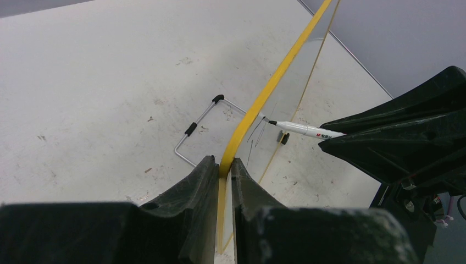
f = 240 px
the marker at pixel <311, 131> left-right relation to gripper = right
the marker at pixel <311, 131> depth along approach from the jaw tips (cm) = 6.2
